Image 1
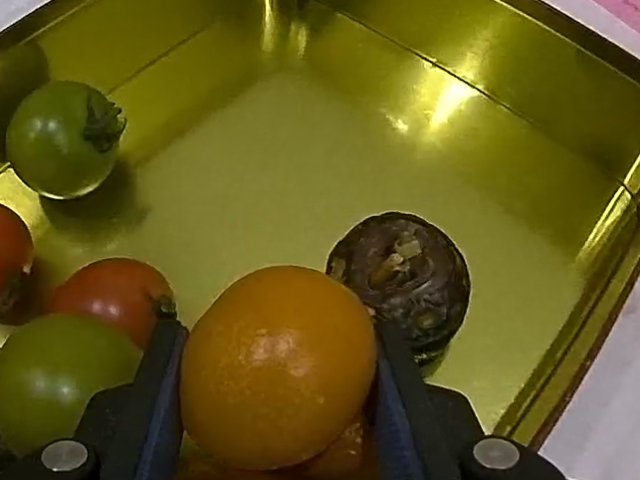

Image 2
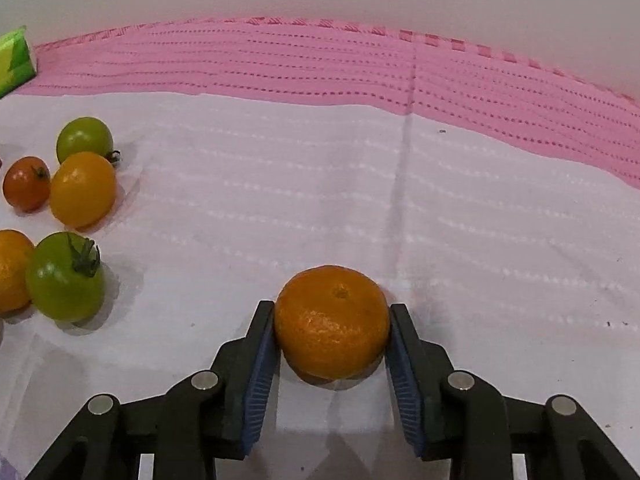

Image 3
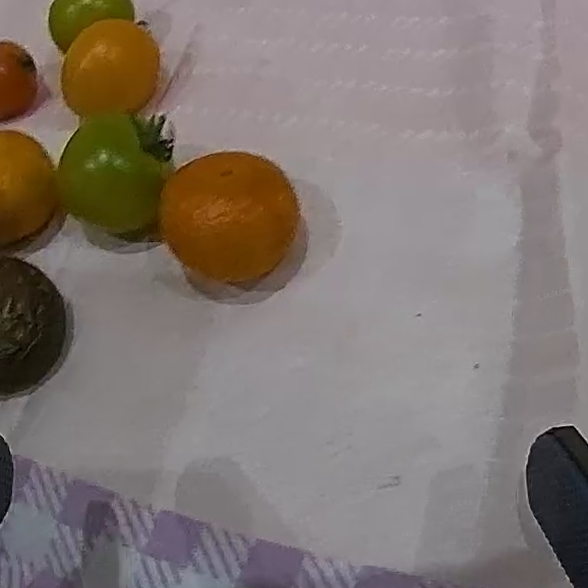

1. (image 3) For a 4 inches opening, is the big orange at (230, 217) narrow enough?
Yes.
